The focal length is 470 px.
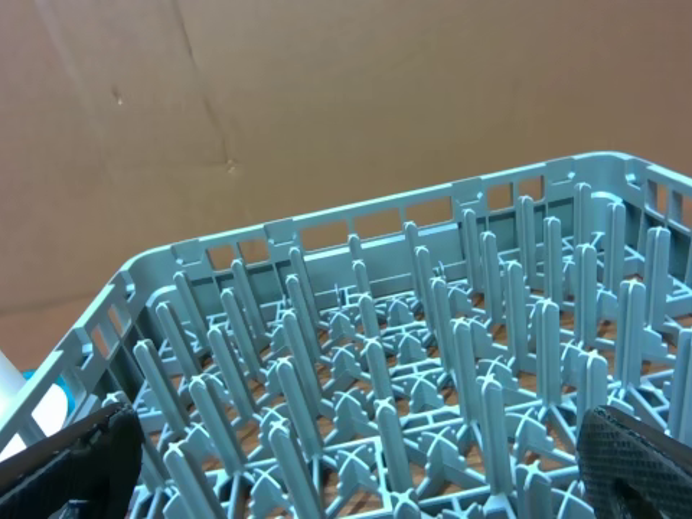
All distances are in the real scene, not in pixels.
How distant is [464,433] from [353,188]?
1.224 ft

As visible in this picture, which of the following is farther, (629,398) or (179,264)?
(179,264)

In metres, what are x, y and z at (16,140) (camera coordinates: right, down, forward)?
(-0.399, -0.144, 0.572)

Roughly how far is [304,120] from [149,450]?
0.39m

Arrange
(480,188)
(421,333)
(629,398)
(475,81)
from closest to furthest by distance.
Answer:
(629,398)
(421,333)
(480,188)
(475,81)

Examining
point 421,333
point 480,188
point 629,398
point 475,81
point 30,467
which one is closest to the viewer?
point 30,467

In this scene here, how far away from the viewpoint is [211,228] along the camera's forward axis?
62.2 cm

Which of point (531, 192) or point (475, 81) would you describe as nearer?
point (531, 192)

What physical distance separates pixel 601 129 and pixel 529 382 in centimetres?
38.6

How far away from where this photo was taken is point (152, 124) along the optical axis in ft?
1.85

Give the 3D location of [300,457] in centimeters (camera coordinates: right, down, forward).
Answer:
(-2.3, 10.3, 24.4)

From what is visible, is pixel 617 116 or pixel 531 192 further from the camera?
pixel 617 116

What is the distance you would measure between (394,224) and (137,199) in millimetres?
332

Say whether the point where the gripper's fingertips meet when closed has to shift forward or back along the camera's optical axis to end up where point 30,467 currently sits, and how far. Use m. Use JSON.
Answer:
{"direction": "back", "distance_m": 0.028}

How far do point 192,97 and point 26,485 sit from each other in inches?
21.73

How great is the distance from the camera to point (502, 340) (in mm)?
390

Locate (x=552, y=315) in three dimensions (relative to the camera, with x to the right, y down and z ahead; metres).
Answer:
(0.129, 0.034, 0.286)

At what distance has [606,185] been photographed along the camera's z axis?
448mm

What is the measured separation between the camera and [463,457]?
265 mm

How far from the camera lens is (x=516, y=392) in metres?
0.31

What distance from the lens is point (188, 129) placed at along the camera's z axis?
56.8cm

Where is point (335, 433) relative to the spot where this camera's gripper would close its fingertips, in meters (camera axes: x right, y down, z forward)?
(-0.010, 0.084, 0.223)

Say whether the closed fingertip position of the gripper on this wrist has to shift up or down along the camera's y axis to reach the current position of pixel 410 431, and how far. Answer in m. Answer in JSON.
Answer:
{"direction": "down", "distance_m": 0.076}

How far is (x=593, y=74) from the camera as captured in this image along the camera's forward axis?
54.0 cm

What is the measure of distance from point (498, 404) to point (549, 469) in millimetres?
60

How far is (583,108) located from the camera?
1.828 ft

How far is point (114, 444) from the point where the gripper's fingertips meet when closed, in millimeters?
46
